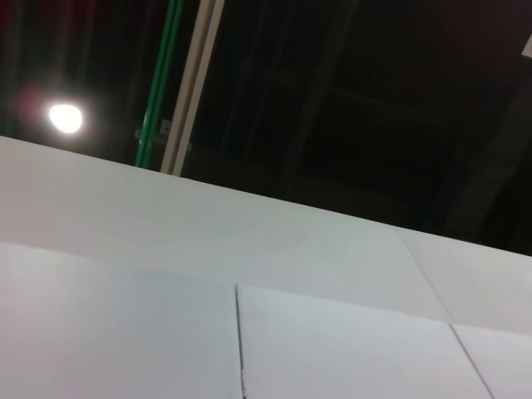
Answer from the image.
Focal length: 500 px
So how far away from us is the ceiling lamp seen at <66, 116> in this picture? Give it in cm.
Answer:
226.6 centimeters.
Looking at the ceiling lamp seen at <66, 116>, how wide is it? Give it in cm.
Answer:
14.3 centimeters.
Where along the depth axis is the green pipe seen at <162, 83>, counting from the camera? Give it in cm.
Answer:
222.5 centimeters.
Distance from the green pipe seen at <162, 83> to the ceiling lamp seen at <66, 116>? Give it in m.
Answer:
0.461 meters.
